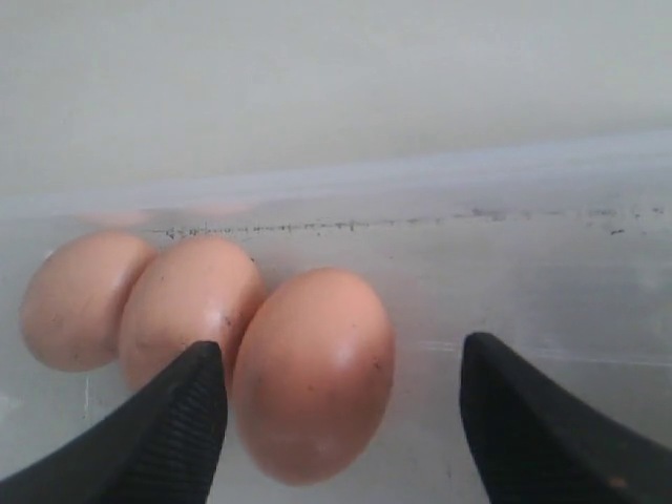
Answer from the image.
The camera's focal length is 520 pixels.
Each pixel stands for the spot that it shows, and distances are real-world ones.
Straight-line distance, the point at (x=101, y=219) to the point at (x=294, y=428): 0.14m.
Taking the point at (x=294, y=428) as the reference, the point at (x=101, y=219) is farther away by 0.09m.
The point at (x=509, y=276) appears at a camera distance of 0.15m.
The vector from the point at (x=266, y=278) to the point at (x=294, y=33) has a length of 0.09m.
Looking at the point at (x=294, y=33) and the point at (x=609, y=270), the one further back is the point at (x=294, y=33).
